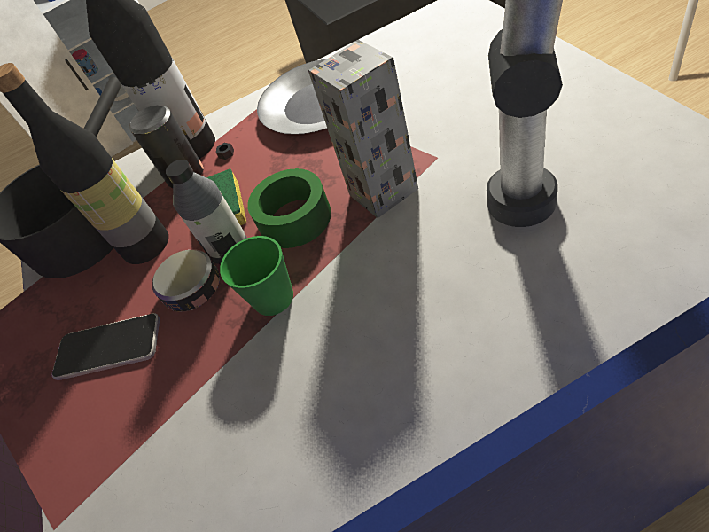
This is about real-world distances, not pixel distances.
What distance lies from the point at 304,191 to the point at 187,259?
19.0cm

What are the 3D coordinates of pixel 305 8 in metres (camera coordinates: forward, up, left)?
(1.985, 0.953, 0.182)

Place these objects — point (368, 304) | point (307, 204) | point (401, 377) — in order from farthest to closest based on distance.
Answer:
1. point (307, 204)
2. point (368, 304)
3. point (401, 377)

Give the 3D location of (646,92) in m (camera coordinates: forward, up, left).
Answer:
(0.769, 0.249, -0.419)

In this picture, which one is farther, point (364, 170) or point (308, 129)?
point (308, 129)

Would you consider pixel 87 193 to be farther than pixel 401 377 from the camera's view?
Yes

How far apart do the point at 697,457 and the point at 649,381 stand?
0.519 metres

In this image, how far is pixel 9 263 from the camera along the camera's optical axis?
214.4 centimetres

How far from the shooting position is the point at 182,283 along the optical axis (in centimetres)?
70.2

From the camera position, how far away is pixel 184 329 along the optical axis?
69.9 cm

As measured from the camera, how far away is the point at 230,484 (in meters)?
0.558

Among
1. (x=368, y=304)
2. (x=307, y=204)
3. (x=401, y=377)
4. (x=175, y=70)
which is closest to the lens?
(x=401, y=377)

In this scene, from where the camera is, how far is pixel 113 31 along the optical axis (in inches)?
29.14

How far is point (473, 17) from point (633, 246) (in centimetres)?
58.4

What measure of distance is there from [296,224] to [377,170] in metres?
0.128

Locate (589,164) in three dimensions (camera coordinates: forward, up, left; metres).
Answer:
(0.711, 0.135, -0.312)

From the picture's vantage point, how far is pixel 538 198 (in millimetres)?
651

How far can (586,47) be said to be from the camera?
2.137m

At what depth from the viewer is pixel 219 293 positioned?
723 mm

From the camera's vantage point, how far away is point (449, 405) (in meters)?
0.556

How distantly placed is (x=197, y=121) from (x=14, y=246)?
33.2 centimetres

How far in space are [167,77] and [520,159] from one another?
54.2cm
